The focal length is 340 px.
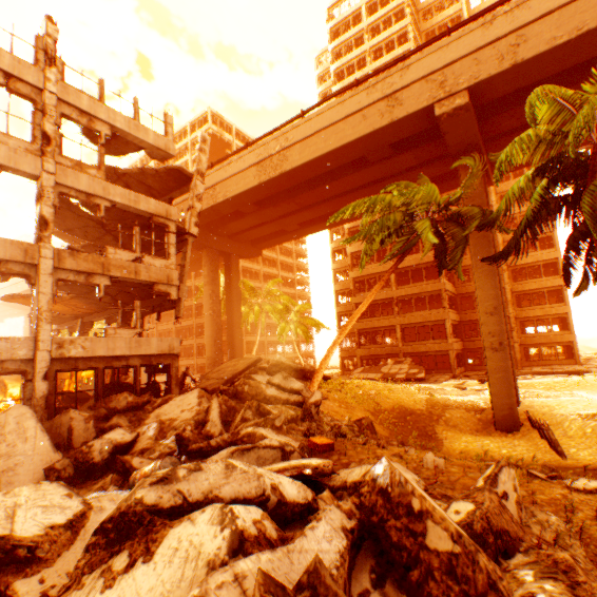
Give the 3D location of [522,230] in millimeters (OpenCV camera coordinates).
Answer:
(8100, -2435, 12295)

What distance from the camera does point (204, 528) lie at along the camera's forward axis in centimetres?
248

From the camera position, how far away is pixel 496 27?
16.7 m

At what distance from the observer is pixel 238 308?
35.9 m

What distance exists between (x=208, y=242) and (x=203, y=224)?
2271mm

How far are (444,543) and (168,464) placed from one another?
508 centimetres

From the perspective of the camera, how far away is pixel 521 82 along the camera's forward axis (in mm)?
17445

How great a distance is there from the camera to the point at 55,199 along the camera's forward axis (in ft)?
38.6

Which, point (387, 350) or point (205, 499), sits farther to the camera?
point (387, 350)

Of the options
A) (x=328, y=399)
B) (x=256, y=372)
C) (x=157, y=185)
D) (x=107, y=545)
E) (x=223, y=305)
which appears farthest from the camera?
(x=223, y=305)

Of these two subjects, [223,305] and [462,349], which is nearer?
[462,349]

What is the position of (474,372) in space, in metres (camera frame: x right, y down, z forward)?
(16.95, 7.24, 32.27)

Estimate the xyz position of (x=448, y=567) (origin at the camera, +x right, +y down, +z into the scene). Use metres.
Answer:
(1.10, 1.97, 2.38)

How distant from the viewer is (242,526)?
8.00 feet

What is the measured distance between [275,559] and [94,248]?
2011 cm

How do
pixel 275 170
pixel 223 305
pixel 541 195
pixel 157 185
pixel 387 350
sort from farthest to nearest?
pixel 223 305 → pixel 387 350 → pixel 275 170 → pixel 157 185 → pixel 541 195

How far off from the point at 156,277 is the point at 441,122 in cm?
1685

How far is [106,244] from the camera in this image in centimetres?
1779

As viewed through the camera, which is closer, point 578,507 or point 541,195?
point 578,507

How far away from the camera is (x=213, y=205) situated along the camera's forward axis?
1113 inches

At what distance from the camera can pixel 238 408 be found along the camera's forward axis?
10.0 metres

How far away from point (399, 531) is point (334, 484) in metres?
2.56

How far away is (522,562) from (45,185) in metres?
14.8
